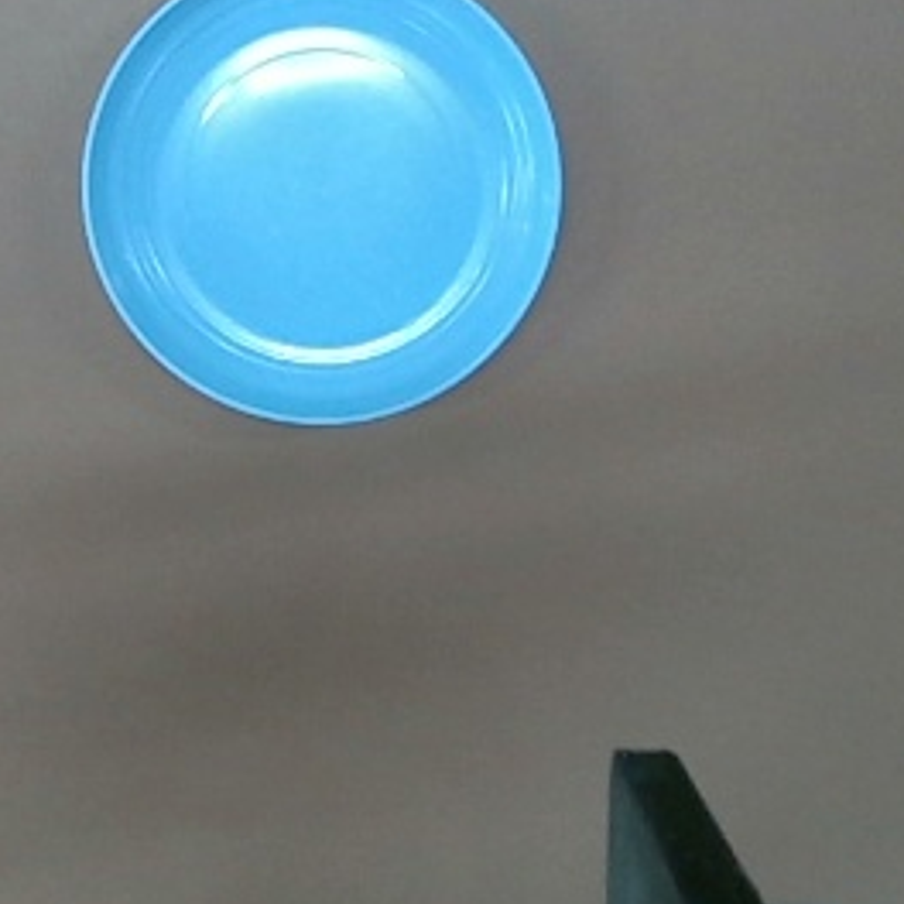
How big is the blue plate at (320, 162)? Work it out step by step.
True size ≈ 19.8 cm
Opposite edges: (154, 17), (493, 356)
Size in the image = √((493 − 154)² + (356 − 17)²) = 479 px
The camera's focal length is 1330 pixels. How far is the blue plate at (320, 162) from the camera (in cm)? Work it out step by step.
Depth = focal length × true size / size in the image = 1330 × 19.8 / 479 = 55.0 cm
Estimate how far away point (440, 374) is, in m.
0.559
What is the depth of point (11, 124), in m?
0.568
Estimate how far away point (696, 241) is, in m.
0.575
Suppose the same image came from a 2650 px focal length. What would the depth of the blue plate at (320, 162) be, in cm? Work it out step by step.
Depth = focal length × true size / size in the image = 2650 × 19.8 / 479 = 109.5 cm
